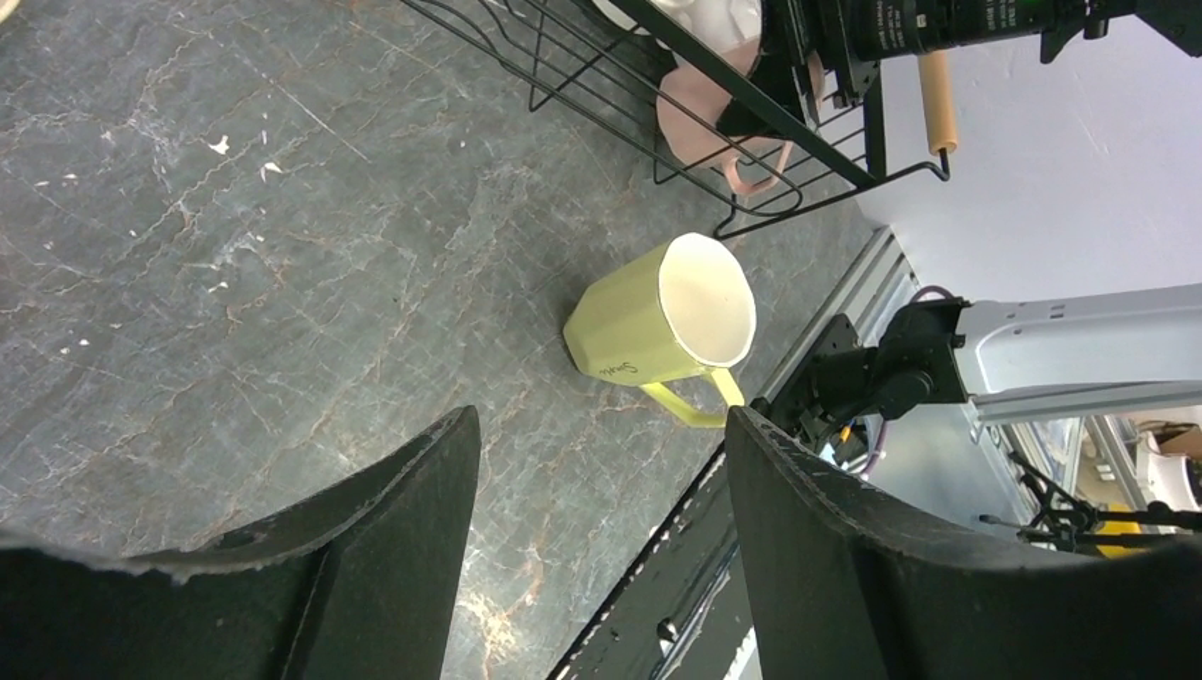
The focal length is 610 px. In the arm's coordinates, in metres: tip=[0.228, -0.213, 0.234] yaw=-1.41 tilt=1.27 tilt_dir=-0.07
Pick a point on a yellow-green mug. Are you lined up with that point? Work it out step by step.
Yellow-green mug: at (661, 325)
Where the gripper would land if lowered straight down: (353, 484)
Offset right in the picture ≈ 0.127 m
Offset up in the picture ≈ 0.085 m
Picture right, in the arm's axes = (cos(yaw), sin(yaw)) = (cos(-1.41), sin(-1.41)) = (0.160, -0.987)
Picture up, in the arm's axes = (-sin(yaw), cos(yaw)) = (0.987, 0.160)
Move = offset right · picture right + offset up · picture up = 0.127 · (0.160, -0.987) + 0.085 · (0.987, 0.160) = (0.104, -0.112) m
New position = tip + move = (0.228, -0.213) + (0.104, -0.112) = (0.332, -0.325) m
Distance to move = √(0.104² + (-0.112)²) = 0.153 m
Lined up (within 0.02 m)? 0.153 ≥ 0.02, so no
